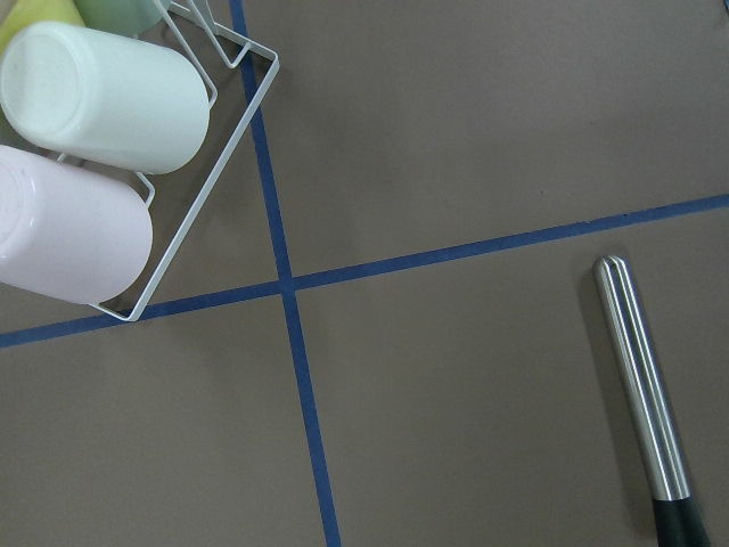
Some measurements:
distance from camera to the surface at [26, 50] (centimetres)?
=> roughly 23.7 centimetres
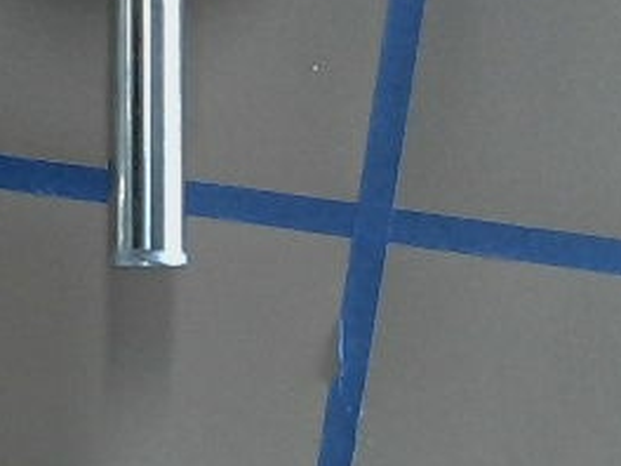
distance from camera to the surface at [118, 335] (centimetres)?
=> roughly 30.6 centimetres
